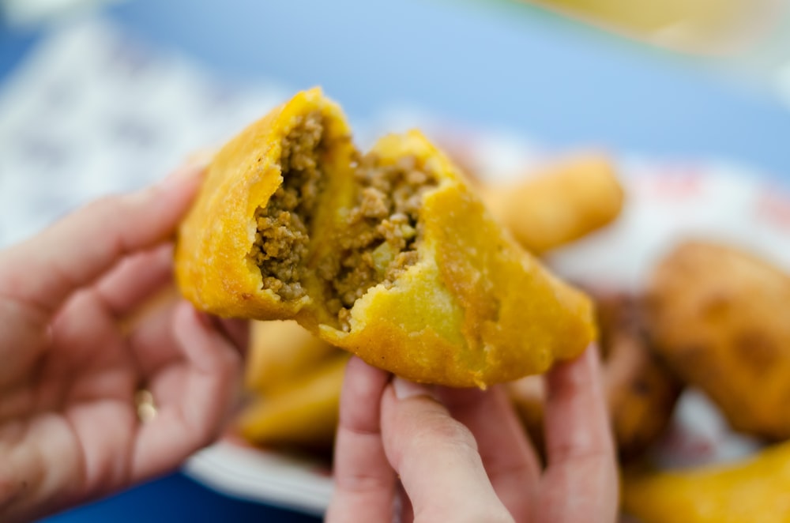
From this vantage point, how far off is the fried snack seen at (371, 253), in cm? Answer: 24.5 cm.
Distance of the spot at (345, 250) from the lens, in cm? Answer: 25.0 cm.
What depth would a depth sensor at the camera report for the spot at (316, 121), in cm? Answer: 24.3 cm.
Estimate the camera's range to the spot at (310, 162). Report lengths in cm. Answer: 24.4 cm.
Determine whether the spot at (472, 284) is positioned at a distance of less than 13 cm from the camera. Return a boolean. Answer: False
Find the distance between the spot at (310, 162) and the fried snack seen at (371, 253). Report lengths in cm. Answer: 2.5 cm.
